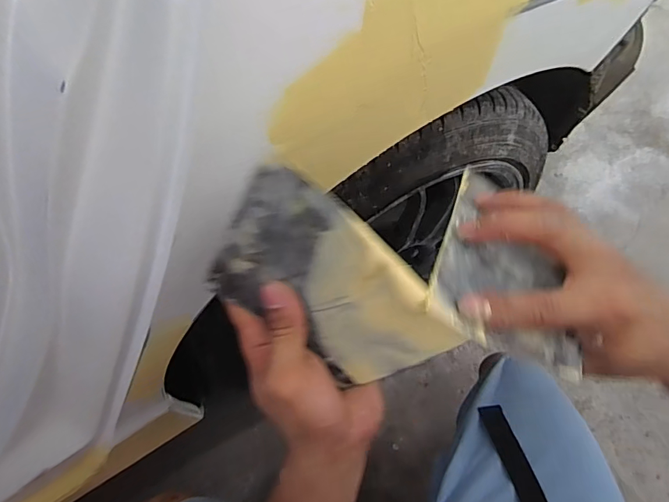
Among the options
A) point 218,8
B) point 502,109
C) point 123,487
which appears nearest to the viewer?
point 218,8

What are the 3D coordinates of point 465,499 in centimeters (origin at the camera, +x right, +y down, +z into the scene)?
(16.2, 30.7, 55.5)

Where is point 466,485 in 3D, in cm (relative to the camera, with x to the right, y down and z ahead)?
(16.7, 29.7, 56.8)

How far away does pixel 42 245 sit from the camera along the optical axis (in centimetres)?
42.6

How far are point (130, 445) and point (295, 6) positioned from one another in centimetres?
59.9

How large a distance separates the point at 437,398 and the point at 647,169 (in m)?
0.773

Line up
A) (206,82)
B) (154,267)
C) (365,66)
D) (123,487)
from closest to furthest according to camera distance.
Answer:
(206,82) < (365,66) < (154,267) < (123,487)

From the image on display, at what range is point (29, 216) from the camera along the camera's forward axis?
0.405 meters

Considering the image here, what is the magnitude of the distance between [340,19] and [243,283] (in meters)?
0.164

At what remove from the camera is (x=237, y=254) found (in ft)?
0.865

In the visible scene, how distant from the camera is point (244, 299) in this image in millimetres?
276

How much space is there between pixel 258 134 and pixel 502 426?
545mm

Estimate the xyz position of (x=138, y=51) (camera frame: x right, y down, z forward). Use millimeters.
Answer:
(-108, -109, 246)

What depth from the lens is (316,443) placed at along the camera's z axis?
0.264m

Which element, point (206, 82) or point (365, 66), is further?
point (365, 66)

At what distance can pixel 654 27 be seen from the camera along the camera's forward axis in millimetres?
1314

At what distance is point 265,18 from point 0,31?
20.6 centimetres

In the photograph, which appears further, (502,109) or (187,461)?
(187,461)

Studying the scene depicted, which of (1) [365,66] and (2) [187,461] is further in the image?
(2) [187,461]

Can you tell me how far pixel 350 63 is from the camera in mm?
281

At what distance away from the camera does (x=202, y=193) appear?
0.294 meters

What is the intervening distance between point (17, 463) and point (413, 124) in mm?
635

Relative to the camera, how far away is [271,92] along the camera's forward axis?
0.867ft
